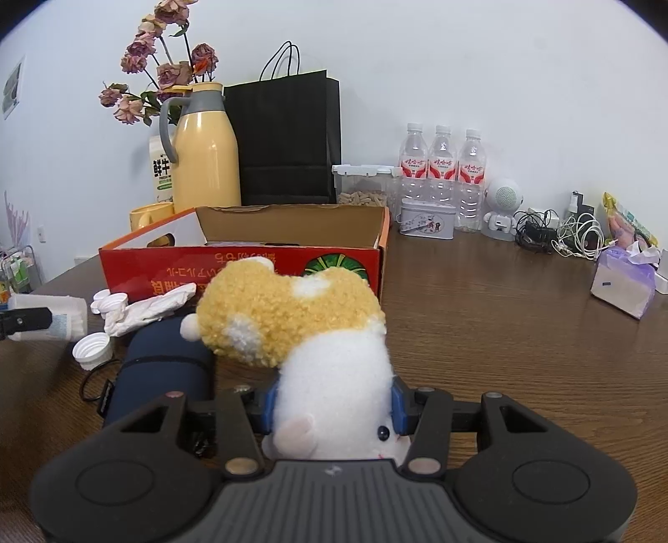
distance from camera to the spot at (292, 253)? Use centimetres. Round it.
25 centimetres
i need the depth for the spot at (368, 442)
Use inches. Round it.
4 inches
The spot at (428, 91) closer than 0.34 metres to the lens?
no
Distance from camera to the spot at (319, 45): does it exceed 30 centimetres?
yes
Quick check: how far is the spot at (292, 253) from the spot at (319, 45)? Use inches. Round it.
25 inches
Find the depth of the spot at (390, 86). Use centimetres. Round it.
56 centimetres
